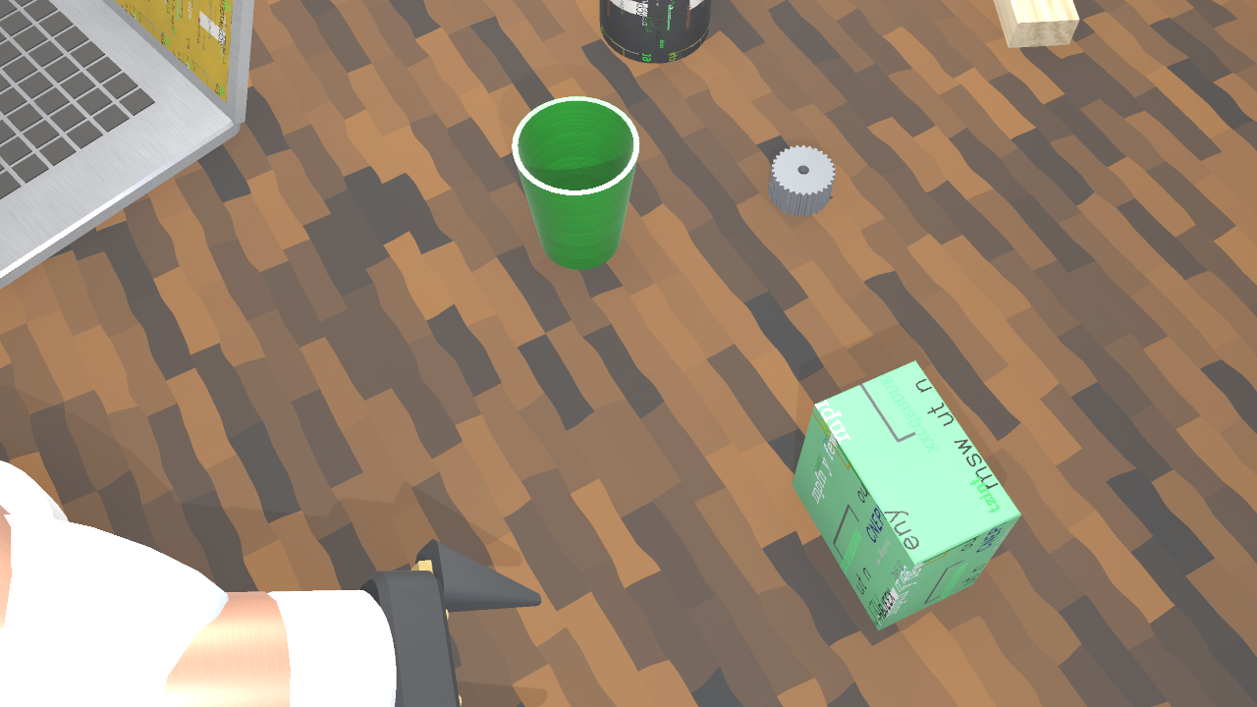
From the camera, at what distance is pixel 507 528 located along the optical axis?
2.119 feet

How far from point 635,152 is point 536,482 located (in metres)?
0.18

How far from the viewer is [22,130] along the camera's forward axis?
2.512ft

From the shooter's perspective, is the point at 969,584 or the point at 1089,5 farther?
the point at 1089,5

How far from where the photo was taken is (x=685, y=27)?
0.79 meters

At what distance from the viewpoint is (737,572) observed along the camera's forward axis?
63.4 centimetres

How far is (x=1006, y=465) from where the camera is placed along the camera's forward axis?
0.67 metres

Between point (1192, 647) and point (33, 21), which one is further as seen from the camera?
point (33, 21)

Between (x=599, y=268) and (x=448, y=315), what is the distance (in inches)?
3.66

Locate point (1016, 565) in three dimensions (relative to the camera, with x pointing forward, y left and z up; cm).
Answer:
(63.7, -20.0, -10.9)

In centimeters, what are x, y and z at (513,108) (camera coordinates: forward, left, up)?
(79.3, 7.4, 15.7)

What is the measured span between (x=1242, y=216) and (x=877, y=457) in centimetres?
34.5

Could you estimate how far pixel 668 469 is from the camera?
664mm

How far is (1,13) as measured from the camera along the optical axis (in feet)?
2.68

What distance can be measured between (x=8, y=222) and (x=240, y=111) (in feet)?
0.49

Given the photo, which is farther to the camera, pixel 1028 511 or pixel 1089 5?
pixel 1089 5

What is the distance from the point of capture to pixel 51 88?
784 mm
